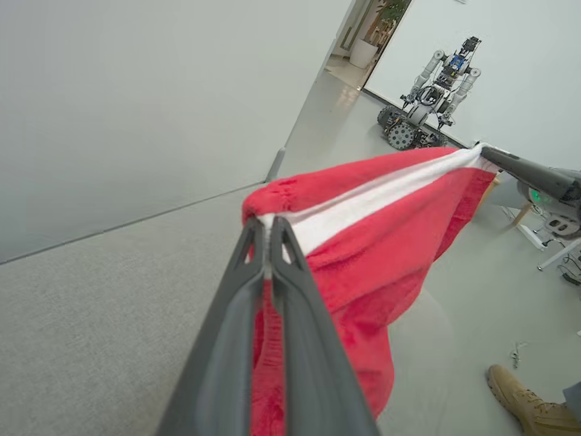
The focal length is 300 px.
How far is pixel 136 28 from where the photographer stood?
0.481 metres

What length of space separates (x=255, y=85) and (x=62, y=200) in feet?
1.893

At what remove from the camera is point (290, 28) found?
2.589 ft

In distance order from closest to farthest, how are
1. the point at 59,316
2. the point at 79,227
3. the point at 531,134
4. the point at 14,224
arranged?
the point at 59,316
the point at 14,224
the point at 79,227
the point at 531,134

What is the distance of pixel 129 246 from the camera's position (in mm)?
403

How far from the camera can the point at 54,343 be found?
0.270 metres

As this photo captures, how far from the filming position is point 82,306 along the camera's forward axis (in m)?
0.310

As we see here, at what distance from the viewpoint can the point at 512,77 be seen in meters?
2.885

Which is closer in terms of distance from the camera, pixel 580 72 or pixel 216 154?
pixel 216 154

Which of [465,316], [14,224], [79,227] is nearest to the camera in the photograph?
[14,224]

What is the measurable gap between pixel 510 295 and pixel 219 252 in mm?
1711

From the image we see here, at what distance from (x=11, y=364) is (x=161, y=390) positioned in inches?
5.54

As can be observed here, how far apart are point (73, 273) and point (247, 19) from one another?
0.644 metres

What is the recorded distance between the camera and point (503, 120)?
3063 mm

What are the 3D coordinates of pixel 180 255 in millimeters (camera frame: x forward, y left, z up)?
(424, 163, -55)

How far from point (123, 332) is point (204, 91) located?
1.936 feet

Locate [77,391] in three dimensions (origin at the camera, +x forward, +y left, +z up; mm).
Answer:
(251, 197, -162)

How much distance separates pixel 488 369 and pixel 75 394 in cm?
124.8

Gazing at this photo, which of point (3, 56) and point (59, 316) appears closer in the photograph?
point (59, 316)

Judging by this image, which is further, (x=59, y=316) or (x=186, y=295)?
(x=186, y=295)

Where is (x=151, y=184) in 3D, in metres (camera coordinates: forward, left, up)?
(0.760, 0.377, 0.089)

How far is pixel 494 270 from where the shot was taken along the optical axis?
5.717 ft

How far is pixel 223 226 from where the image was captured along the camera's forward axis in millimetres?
515
